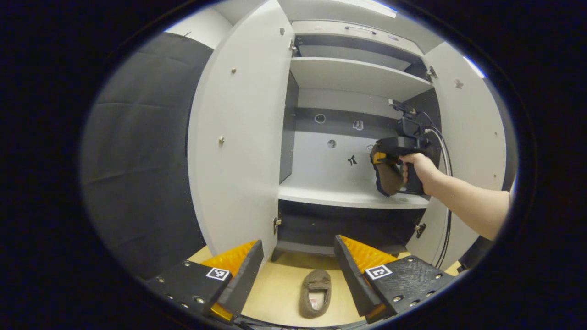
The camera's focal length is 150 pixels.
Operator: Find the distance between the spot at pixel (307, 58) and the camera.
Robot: It's roughly 345 millimetres from the lens.
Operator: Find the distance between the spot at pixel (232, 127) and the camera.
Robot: It's roughly 165 millimetres from the lens.
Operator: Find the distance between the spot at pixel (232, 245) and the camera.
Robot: It's roughly 179 millimetres from the lens.
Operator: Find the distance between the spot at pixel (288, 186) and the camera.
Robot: It's roughly 451 millimetres from the lens.
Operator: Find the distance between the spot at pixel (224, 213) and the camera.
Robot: It's roughly 164 millimetres from the lens.
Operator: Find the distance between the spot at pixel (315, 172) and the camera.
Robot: It's roughly 608 millimetres from the lens.
